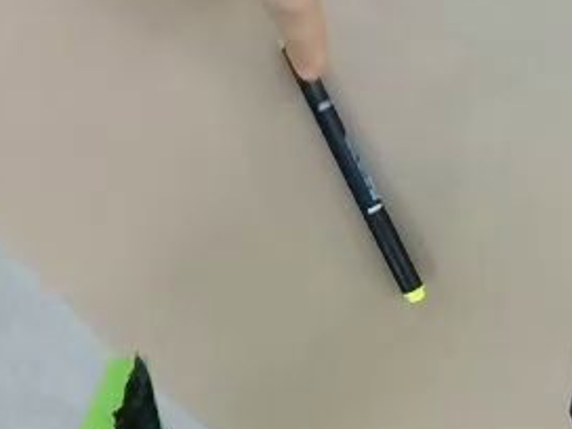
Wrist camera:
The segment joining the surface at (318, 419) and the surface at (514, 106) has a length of 7.1 in.
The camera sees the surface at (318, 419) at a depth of 14.7 in.
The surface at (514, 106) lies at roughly 13.1 in from the camera.
